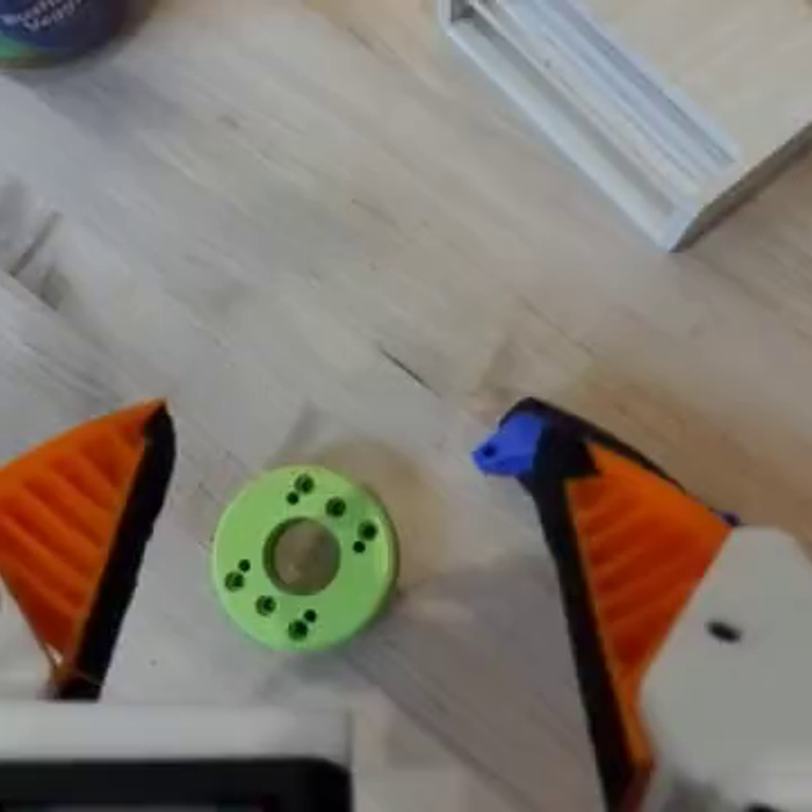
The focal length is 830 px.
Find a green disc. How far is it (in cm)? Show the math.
Location: (303, 560)
Edge pixels: (213, 558), (395, 558)
Span in the image = 395 − 213 = 182 px
Real span ≈ 8.9 cm
Depth = focal length × real span ÷ span in the image = 830 × 8.9 ÷ 182 = 40.6 cm
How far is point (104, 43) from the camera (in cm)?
49.0
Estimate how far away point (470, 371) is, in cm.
42.4
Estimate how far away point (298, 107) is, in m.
0.47
